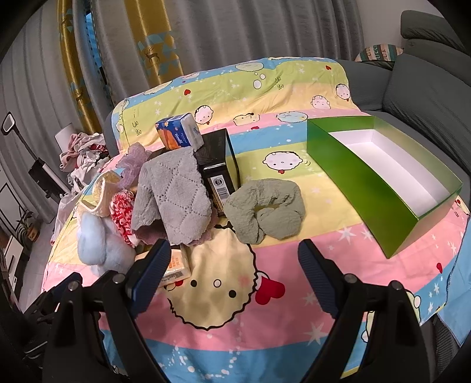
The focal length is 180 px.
The sage green scrunchie measures 3.8 in across.
The black box seen at column 218, row 168 lies at a distance from the sage green scrunchie seen at column 280, row 222 of about 3.8 in.
